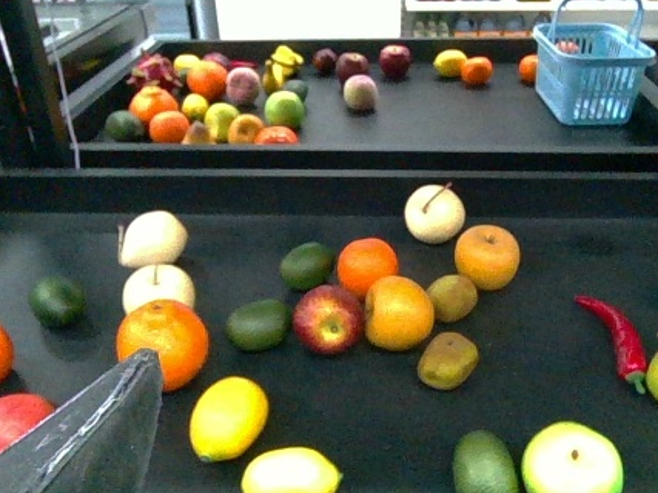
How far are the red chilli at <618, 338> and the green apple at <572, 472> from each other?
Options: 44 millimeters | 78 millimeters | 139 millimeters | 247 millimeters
247 millimeters
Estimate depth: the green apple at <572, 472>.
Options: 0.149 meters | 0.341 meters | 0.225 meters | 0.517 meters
0.517 meters
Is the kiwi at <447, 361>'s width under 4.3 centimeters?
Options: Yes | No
No
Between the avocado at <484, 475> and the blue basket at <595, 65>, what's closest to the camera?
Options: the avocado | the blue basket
the avocado
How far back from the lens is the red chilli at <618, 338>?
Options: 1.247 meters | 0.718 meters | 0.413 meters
0.718 meters
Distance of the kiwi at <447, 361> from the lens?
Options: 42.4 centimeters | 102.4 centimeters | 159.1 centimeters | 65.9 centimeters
65.9 centimeters
